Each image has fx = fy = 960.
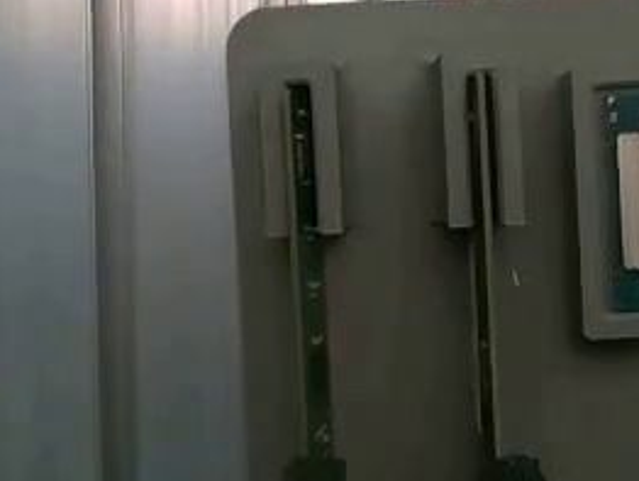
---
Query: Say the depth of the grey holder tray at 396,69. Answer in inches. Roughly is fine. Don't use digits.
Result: Eight inches
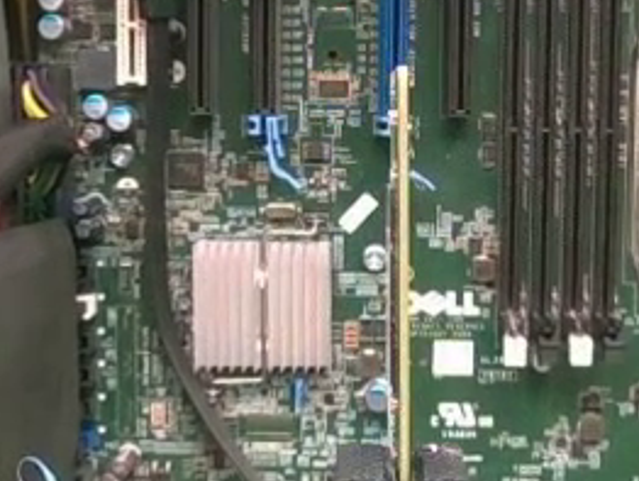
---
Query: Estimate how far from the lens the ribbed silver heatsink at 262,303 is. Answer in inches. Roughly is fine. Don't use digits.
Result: Twelve inches
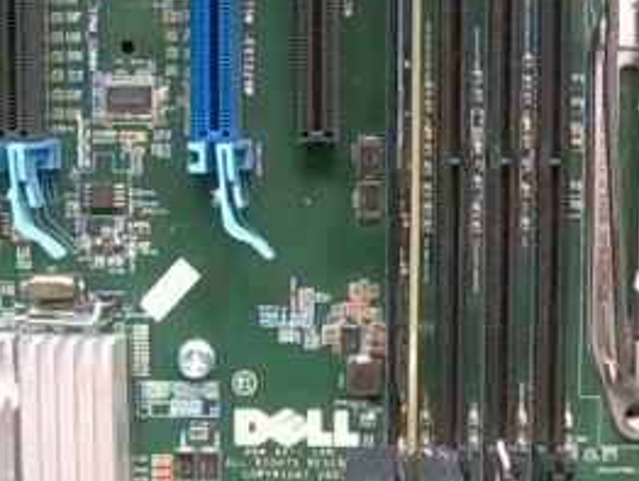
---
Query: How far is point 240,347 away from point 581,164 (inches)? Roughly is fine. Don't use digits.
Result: Three inches
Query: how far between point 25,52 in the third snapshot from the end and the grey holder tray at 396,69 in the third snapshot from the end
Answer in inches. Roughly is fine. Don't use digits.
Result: Three inches
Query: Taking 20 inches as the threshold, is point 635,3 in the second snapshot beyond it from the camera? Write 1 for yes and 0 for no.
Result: 0
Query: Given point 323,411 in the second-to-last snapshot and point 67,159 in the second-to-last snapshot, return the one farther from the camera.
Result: Point 323,411 in the second-to-last snapshot
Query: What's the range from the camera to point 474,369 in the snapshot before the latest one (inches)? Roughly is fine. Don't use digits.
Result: Thirteen inches
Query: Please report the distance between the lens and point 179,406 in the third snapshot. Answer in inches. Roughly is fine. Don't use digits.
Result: Eight inches
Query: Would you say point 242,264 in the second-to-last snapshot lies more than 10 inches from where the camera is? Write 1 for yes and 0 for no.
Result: 1
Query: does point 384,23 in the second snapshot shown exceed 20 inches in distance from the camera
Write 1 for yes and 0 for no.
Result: 0
